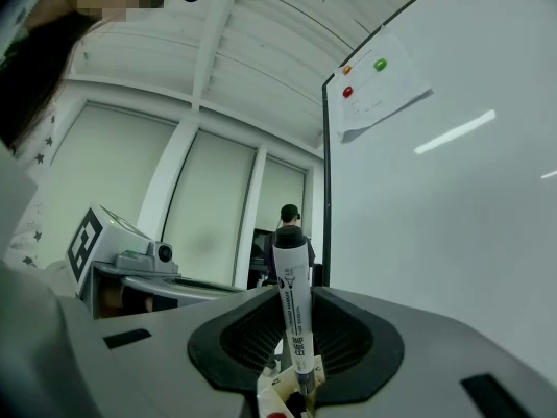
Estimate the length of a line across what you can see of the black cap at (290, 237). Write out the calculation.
Real size: about 1.7 cm
Endpoints: (275, 237), (304, 237)
Size in pixels = 304 - 275 = 29 px
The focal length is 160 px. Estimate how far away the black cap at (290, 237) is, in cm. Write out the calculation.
Depth = focal length * real size / size in pixels = 160 * 1.7 / 29 = 9.4 cm
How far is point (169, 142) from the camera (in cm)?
117.7
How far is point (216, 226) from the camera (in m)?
1.402
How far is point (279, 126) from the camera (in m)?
1.775
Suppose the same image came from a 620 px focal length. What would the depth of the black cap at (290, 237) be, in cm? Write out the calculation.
Depth = focal length * real size / size in pixels = 620 * 1.7 / 29 = 36.3 cm
